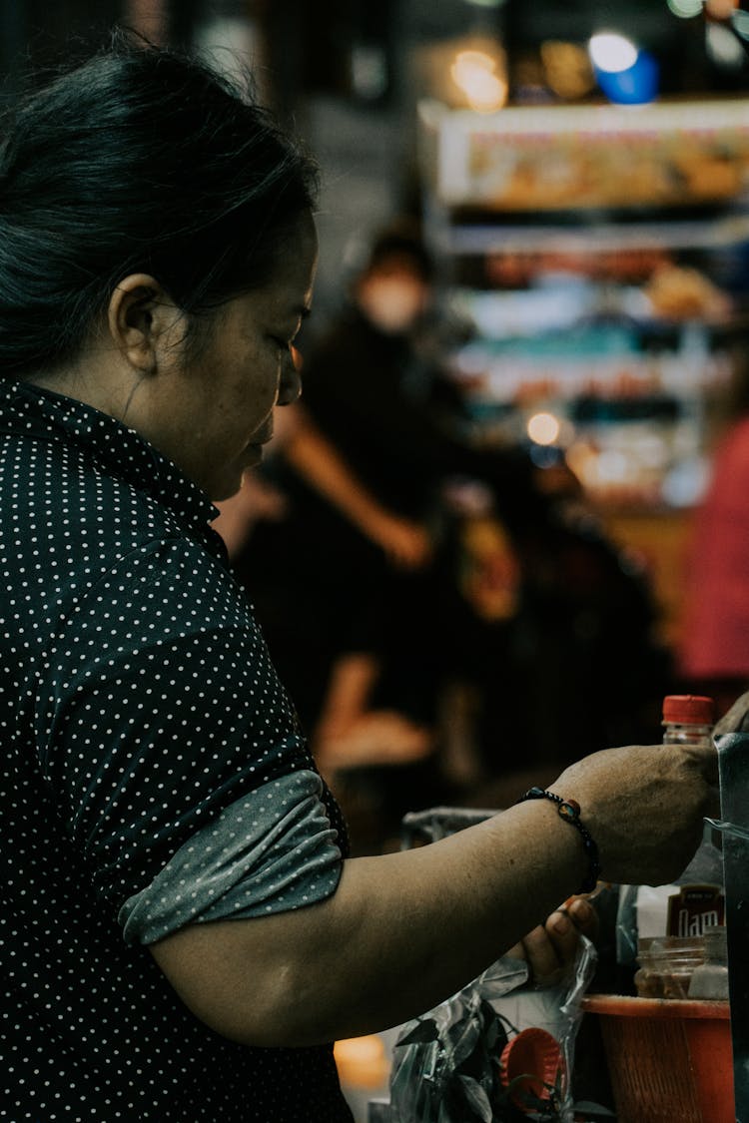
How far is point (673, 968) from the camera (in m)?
1.659
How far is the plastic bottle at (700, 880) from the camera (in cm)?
170.0
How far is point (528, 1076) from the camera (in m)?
1.645
